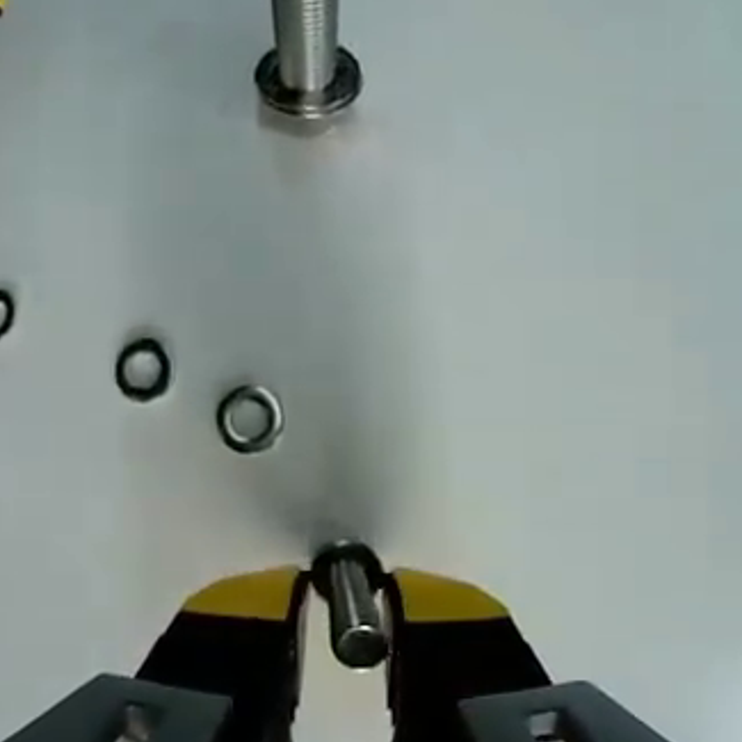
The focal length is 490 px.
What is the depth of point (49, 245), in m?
0.146
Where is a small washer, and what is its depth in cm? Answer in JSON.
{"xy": [247, 402], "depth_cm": 13.4}
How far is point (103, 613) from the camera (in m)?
0.121
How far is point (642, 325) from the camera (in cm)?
14.0
